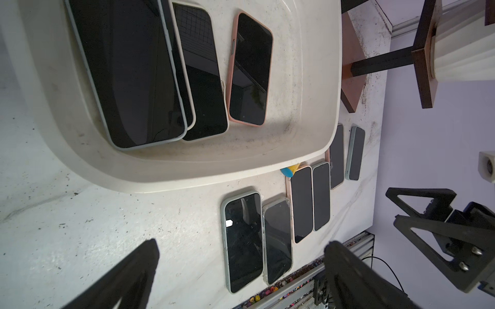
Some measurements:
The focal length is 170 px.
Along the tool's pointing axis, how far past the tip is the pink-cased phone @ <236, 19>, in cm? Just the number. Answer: 24.8
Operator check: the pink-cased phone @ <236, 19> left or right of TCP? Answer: left
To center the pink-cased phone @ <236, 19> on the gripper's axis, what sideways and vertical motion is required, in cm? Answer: 1.0 left, then 13.5 up
